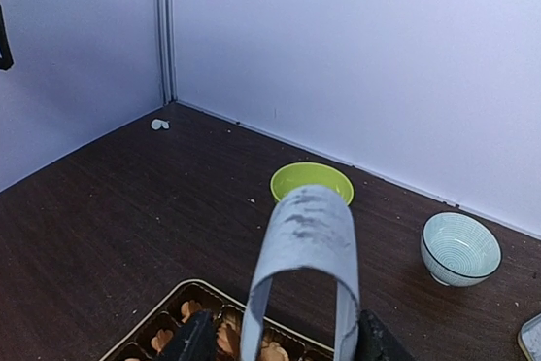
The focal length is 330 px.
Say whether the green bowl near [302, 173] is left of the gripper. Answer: no
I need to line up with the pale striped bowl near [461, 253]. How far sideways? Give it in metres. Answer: 0.242 metres right
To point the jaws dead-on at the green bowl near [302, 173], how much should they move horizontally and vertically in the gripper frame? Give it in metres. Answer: 0.034 metres right, then 0.141 metres down
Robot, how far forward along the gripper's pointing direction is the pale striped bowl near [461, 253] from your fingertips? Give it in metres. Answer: 0.229 metres
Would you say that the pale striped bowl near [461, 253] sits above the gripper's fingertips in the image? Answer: yes
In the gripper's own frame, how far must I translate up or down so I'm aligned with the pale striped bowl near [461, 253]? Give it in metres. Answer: 0.191 metres down
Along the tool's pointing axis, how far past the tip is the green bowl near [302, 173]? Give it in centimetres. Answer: 37.0 centimetres
